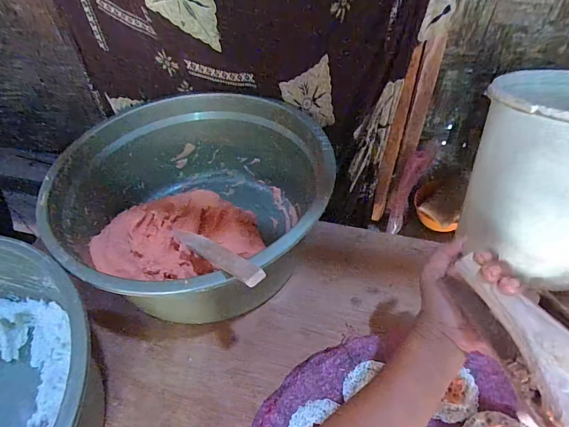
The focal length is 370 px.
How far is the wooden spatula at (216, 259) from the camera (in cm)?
45.3
